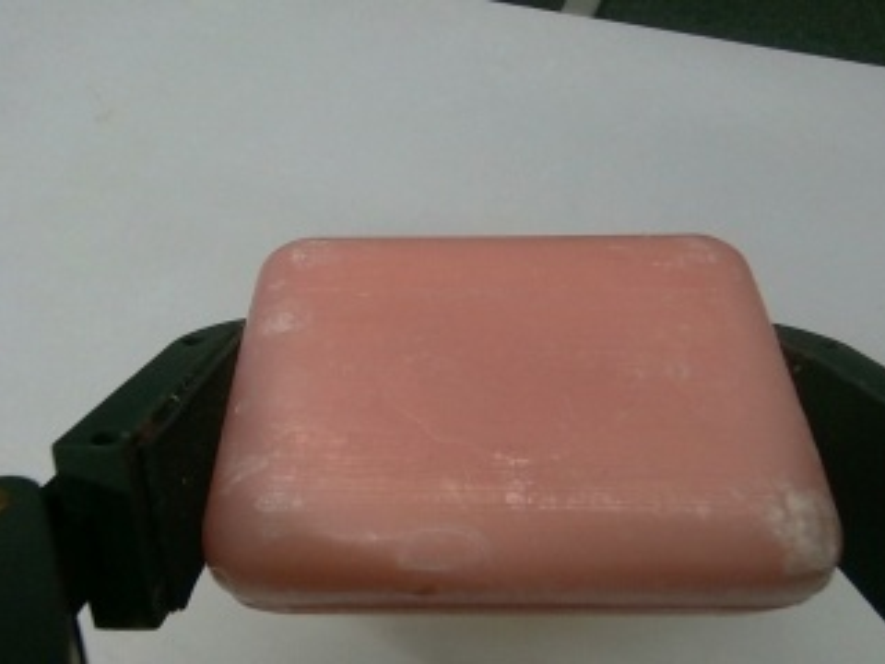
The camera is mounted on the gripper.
In the real world, the longest dimension of the pink soap bar at pixel (518, 441) is about 7.0 centimetres.
For the pink soap bar at pixel (518, 441), the width is 4.9 centimetres.
The camera's distance to the pink soap bar at pixel (518, 441) comes out to 7.1 centimetres.
